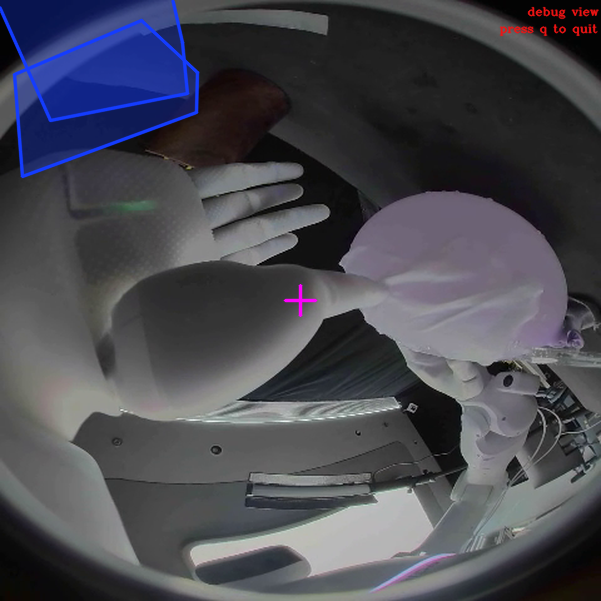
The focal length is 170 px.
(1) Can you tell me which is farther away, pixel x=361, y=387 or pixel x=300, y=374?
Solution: pixel x=361, y=387
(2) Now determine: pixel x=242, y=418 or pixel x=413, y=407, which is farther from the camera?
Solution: pixel x=413, y=407
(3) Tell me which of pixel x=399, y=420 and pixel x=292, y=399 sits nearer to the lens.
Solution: pixel x=292, y=399
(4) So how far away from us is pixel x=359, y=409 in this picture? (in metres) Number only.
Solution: 1.94
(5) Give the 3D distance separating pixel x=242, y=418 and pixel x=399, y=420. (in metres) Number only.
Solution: 2.02
